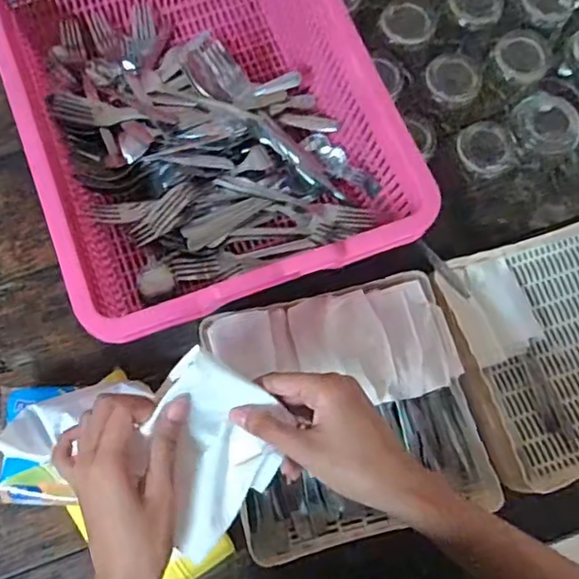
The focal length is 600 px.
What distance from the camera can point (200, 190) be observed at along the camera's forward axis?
582mm

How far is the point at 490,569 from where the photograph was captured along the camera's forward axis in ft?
1.159

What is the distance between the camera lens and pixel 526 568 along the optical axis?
349 millimetres

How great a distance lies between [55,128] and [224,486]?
0.380m

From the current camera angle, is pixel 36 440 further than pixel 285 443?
Yes

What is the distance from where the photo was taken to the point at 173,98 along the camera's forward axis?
0.594m

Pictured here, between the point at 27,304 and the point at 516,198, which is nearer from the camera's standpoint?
the point at 27,304

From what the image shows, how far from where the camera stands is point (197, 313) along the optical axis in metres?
0.465

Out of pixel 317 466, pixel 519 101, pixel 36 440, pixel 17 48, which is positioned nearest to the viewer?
pixel 317 466

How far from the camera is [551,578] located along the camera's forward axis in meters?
0.349

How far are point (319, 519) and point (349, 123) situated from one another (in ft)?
1.185

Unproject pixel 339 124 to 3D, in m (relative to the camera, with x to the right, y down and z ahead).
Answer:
(0.044, -0.157, 0.594)

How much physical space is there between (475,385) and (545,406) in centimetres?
8.4

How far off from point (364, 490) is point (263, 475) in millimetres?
65

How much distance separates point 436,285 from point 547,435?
0.171 metres

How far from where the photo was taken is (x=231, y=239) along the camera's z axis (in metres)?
0.577

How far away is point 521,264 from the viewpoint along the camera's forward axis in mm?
618

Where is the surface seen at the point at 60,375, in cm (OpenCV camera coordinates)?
(-22.4, 8.5, 55.5)

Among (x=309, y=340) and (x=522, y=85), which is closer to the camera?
(x=309, y=340)

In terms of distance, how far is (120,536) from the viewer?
330 mm

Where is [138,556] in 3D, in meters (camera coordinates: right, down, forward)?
(-0.087, 0.154, 0.328)

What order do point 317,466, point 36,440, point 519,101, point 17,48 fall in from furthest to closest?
point 519,101
point 17,48
point 36,440
point 317,466

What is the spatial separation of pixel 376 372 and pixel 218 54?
1.104 ft
